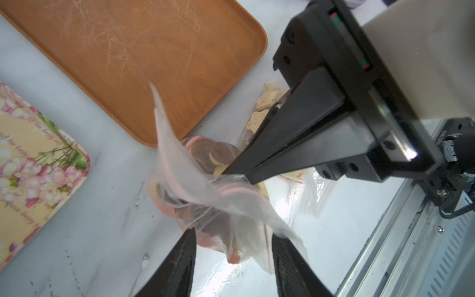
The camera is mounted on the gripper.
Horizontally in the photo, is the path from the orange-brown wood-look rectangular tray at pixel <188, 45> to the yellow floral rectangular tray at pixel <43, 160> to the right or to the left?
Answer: Left.
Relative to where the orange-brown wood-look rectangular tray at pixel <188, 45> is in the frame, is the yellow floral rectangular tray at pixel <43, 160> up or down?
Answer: Down.
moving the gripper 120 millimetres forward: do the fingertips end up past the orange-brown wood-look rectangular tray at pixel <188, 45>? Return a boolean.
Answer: False
